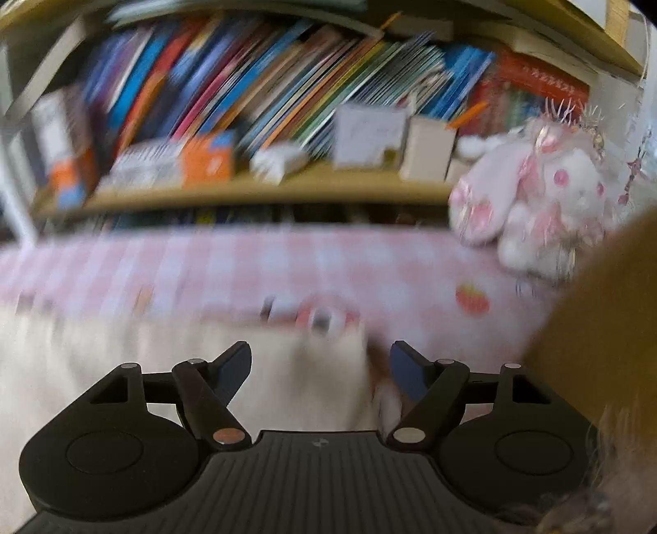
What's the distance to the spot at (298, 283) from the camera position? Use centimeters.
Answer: 25.1
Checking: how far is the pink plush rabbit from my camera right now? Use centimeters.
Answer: 26.0
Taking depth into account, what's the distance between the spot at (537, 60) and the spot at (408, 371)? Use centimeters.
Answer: 44.6
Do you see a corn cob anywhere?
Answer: no
